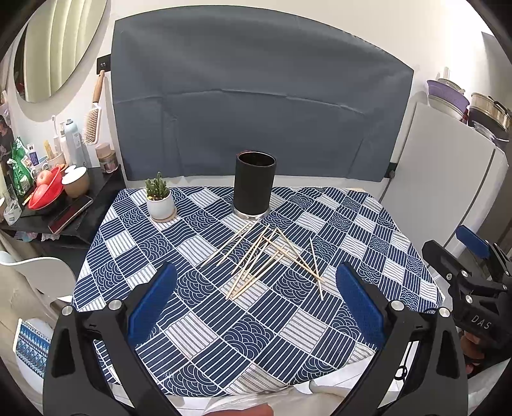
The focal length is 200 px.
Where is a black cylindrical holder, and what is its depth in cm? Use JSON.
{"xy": [255, 169], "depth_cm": 46.9}
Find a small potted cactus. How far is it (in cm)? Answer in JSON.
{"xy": [160, 201], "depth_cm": 46.2}
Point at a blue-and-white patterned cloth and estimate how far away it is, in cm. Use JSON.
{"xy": [272, 338], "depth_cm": 30.2}
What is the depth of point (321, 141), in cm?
68.8
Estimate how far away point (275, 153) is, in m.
0.695
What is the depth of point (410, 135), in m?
0.696
